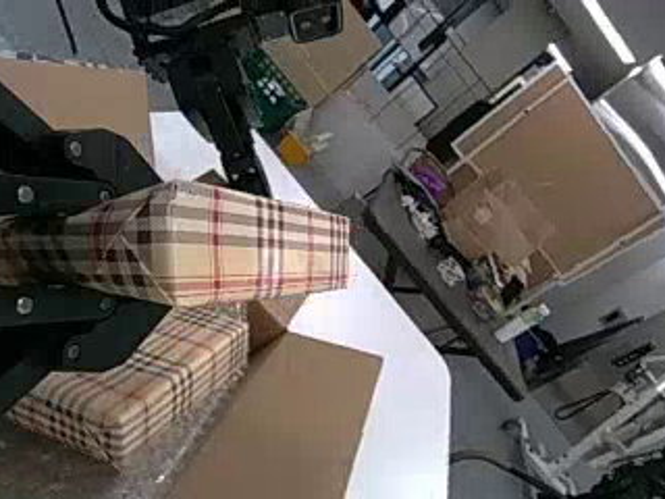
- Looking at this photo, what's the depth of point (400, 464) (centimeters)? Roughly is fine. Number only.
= 53
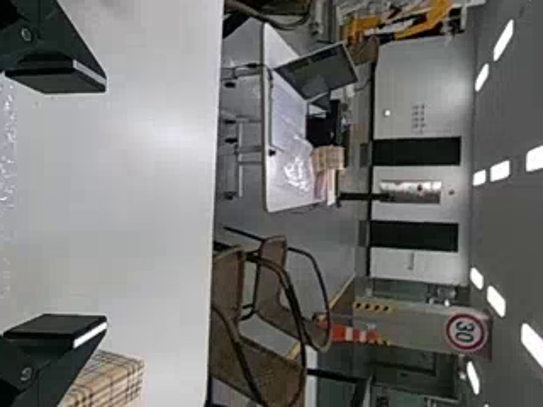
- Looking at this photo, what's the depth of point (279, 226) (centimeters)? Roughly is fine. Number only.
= 360
